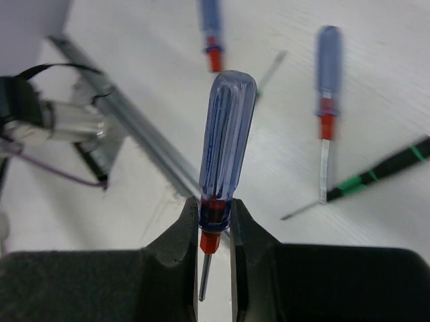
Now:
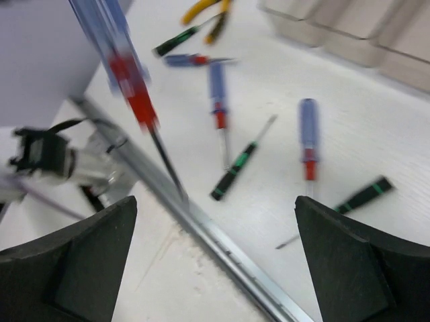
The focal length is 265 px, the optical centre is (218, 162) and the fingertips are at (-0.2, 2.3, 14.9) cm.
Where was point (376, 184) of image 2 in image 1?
[415, 146]
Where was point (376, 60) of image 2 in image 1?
out of view
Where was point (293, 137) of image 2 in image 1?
[307, 82]
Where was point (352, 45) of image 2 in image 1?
out of view
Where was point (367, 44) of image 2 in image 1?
out of view
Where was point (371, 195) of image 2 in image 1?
[408, 161]
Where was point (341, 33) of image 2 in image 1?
out of view
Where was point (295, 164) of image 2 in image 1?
[308, 117]
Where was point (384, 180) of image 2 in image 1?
[427, 142]
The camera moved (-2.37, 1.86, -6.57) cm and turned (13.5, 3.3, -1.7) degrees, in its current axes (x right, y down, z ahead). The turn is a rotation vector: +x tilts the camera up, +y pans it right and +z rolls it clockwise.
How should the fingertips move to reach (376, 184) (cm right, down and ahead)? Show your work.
Same point in image 1: (415, 146)
Lens distortion: small
Corrected for the turn = (415, 146) rotated by (-13.5, -3.3, 1.7) degrees = (395, 214)
Parallax in y = 214 − 184 = 30 px
Pixels from centre = 214 − 162 = 52 px
Depth = (focal length × move down − pixels from centre × move ahead) ÷ parallax = (265 × 1.86 − 52 × (-6.57)) ÷ 30 = (492.9 − (-341.64)) ÷ 30 = 834.54 ÷ 30 = 27.8 cm
Right of the camera ≈ 16.8 cm
Down from the camera ≈ 2.3 cm
From the fingertips = (right, down, depth) − fingertips = (16.8, 2.3, 27.8) − (-0.2, 2.3, 14.9) = (17.0, 0.0, 12.9) cm
Would the fingertips close on that exact spot? no
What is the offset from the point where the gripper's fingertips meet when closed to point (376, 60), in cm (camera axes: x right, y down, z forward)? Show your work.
Same point in image 1: out of view, so can't triangulate
Depth by eye ≈ 28.9 cm
Right of the camera ≈ 17.5 cm
Down from the camera ≈ -11.4 cm
From the fingertips = (right, down, depth) − fingertips = (17.5, -11.4, 28.9) − (-0.2, 2.3, 14.9) = (17.7, -13.7, 14.0) cm
Would the fingertips close on that exact spot? no
